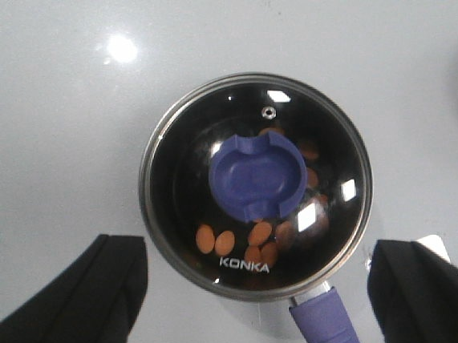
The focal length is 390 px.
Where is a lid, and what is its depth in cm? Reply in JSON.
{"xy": [255, 191], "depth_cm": 24.2}
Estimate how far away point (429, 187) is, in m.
0.380
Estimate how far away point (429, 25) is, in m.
0.398
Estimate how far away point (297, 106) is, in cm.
29.2
